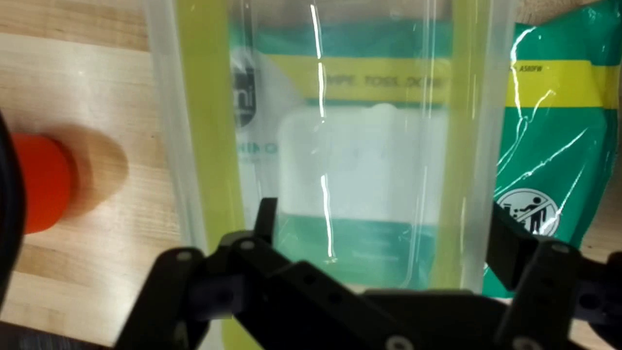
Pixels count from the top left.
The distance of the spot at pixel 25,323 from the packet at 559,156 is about 408 millimeters.
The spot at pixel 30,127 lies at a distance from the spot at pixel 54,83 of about 40 millimeters.
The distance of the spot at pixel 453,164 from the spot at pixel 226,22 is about 137 millimeters.
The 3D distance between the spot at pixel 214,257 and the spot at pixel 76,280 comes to 234 millimeters.
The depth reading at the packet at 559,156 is 180 millimeters.
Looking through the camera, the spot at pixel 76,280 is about 284 millimeters away.
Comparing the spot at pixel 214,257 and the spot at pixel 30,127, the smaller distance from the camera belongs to the spot at pixel 214,257.
